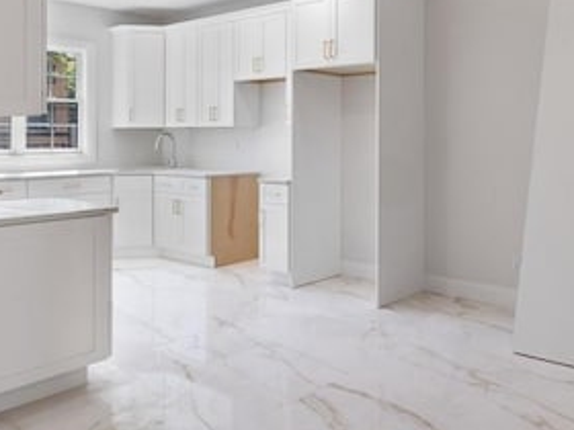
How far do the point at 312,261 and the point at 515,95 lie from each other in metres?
2.20

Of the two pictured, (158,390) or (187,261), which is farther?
(187,261)

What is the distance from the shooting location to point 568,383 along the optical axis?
9.37ft

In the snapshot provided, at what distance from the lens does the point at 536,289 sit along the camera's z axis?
3.27 m

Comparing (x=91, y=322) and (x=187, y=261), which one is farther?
(x=187, y=261)

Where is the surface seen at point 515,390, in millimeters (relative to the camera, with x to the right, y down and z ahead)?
(1141, 870, 2840)

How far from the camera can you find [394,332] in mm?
3755

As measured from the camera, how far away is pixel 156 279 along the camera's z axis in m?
5.48

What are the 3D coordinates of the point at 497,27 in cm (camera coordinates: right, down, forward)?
(152, -136, 392)

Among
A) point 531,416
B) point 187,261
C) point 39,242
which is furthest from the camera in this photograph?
point 187,261

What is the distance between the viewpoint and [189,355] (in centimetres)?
363

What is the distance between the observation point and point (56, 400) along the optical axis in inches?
125

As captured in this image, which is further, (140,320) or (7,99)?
(140,320)

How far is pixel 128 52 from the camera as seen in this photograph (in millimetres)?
6517

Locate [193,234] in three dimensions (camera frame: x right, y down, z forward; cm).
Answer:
(-82, 15, 593)

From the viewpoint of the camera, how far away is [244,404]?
9.65 ft

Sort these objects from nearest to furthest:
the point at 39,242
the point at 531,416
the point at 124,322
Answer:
the point at 531,416 → the point at 39,242 → the point at 124,322

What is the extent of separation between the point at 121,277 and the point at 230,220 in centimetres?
104

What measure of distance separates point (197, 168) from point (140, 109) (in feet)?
2.80

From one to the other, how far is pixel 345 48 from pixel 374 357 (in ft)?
7.32

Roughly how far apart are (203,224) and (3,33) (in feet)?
10.4

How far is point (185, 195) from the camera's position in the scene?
19.7ft

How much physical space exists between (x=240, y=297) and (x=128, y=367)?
135 cm
